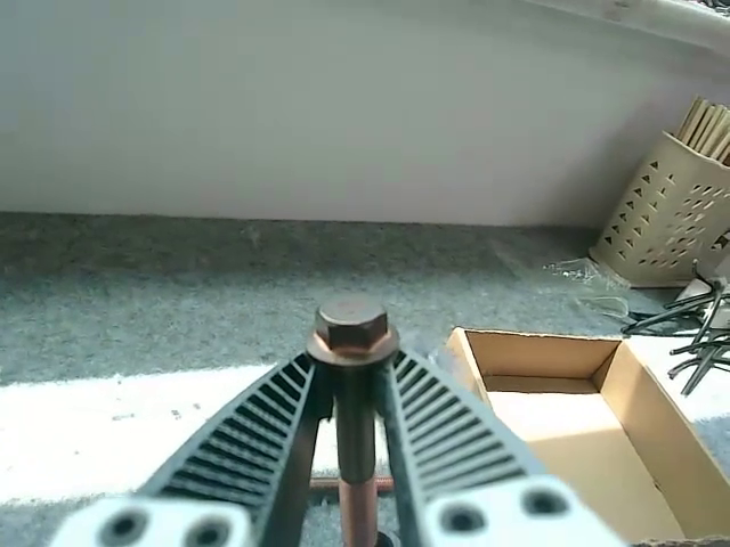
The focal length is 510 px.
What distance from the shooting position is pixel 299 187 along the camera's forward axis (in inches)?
19.52

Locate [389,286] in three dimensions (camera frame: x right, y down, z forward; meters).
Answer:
(0.022, 0.013, 0.471)

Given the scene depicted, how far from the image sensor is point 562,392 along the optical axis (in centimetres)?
41.5

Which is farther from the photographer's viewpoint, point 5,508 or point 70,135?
point 70,135

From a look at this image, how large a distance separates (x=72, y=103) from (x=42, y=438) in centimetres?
24.6

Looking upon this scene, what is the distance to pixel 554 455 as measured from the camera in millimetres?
363

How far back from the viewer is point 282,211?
50.7cm

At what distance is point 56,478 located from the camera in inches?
10.67

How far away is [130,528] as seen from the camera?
7.1cm

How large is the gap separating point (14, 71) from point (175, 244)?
166mm

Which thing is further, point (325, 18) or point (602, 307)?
point (602, 307)

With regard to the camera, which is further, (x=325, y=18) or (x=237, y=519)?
(x=325, y=18)

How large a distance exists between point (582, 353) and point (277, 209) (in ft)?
0.993

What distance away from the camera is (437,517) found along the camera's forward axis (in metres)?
0.072

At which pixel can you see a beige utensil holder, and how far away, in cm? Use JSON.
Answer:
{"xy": [671, 212], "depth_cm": 52.3}

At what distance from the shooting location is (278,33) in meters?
0.400

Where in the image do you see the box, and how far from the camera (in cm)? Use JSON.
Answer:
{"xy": [534, 356], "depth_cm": 40.4}

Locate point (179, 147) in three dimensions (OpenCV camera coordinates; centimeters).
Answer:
(-15.6, -10.6, 43.5)

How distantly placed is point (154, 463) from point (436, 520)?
263 mm
